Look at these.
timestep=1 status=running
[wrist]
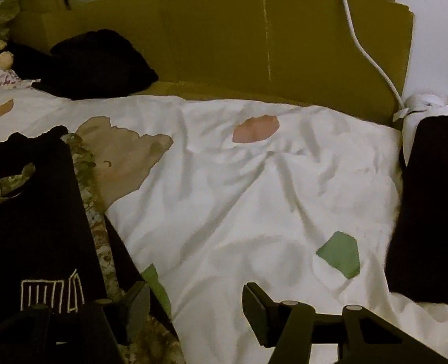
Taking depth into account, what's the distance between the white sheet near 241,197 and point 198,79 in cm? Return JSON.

{"estimate_cm": 35.4}

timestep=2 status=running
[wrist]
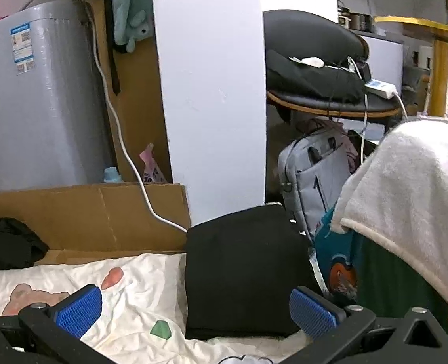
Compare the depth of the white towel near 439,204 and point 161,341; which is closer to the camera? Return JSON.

{"estimate": "white towel near 439,204"}

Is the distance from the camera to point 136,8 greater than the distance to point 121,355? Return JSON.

{"estimate": true}

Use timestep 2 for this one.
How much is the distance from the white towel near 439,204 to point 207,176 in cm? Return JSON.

{"estimate_cm": 54.2}

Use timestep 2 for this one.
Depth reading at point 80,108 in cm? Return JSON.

{"estimate_cm": 85.1}

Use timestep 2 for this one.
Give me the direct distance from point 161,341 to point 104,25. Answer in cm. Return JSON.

{"estimate_cm": 92.7}

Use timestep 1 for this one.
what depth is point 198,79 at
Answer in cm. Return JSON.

{"estimate_cm": 58.4}

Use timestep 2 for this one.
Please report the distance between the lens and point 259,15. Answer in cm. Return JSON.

{"estimate_cm": 56.8}

